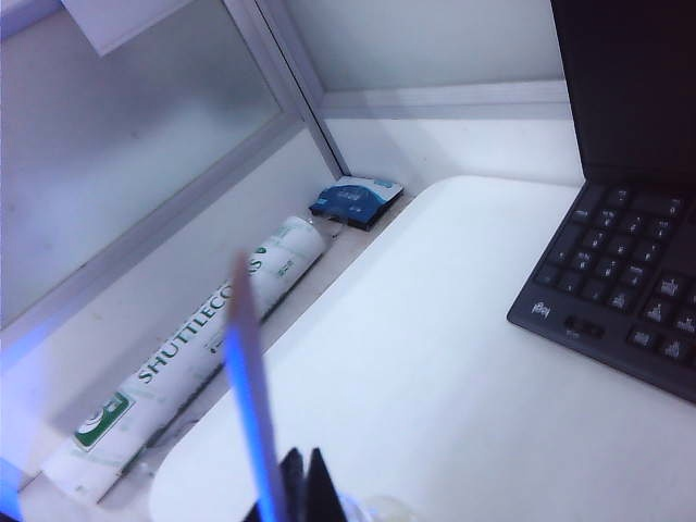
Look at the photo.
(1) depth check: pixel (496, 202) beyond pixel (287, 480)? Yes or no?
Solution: Yes.
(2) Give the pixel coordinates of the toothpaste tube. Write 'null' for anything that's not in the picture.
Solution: null
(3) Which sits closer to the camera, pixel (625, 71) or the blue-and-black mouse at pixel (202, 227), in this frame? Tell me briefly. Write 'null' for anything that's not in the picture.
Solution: null
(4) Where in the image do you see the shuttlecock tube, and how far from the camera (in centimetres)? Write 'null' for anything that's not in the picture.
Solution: (208, 348), 56cm
